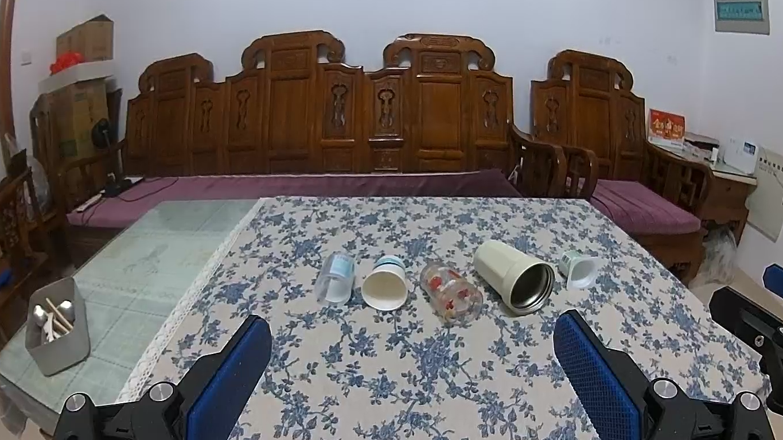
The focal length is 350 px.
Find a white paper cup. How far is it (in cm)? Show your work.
Location: (384, 288)
Edges: (361, 288), (406, 279)
Span in pixels = √((406 − 361)² + (288 − 279)²) = 46 px
Actual span ≈ 7.1 cm
Depth = focal length × actual span / span in pixels = 350 × 7.1 / 46 = 54.0 cm
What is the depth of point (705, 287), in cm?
133.2
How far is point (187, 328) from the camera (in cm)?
45.0
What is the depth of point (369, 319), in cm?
51.8
